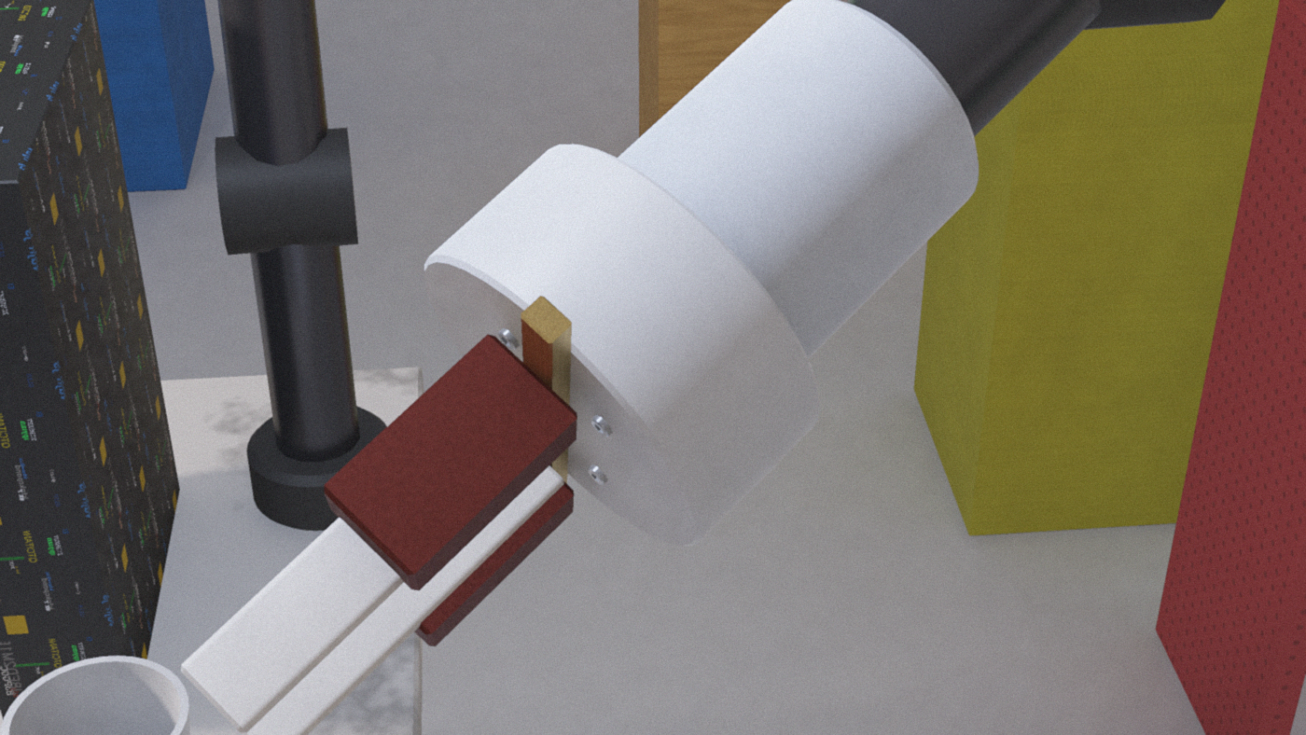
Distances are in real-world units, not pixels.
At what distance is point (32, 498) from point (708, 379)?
475 millimetres

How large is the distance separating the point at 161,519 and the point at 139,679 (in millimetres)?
227

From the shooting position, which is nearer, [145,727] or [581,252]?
[581,252]

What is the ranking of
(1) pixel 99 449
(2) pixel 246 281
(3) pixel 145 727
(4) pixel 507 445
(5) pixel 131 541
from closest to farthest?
(4) pixel 507 445 → (3) pixel 145 727 → (1) pixel 99 449 → (5) pixel 131 541 → (2) pixel 246 281

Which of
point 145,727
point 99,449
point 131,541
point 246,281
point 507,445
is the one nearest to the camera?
point 507,445

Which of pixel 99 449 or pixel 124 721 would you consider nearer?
pixel 124 721

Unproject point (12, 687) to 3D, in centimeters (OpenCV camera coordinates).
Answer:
(-27.8, 13.9, 81.0)

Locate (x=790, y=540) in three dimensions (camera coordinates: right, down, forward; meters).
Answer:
(0.164, 0.207, 2.229)

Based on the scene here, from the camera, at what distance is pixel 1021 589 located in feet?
7.065

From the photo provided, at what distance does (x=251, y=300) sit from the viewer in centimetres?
268.5

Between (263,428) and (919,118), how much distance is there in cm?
62.9

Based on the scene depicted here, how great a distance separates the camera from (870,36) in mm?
395

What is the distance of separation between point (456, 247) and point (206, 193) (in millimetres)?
2674

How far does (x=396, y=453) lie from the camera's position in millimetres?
354

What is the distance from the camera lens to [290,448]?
3.069 ft

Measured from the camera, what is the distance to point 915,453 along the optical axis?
2375 mm

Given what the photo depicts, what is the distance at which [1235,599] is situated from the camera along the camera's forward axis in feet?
6.079

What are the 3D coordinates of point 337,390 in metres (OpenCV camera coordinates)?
(-0.156, 0.011, 0.921)

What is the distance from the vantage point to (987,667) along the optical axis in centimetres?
204.5

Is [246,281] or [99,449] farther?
[246,281]

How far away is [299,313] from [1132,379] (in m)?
1.428

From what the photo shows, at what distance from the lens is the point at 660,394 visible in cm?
35.8

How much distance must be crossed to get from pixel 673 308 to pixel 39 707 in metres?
0.426
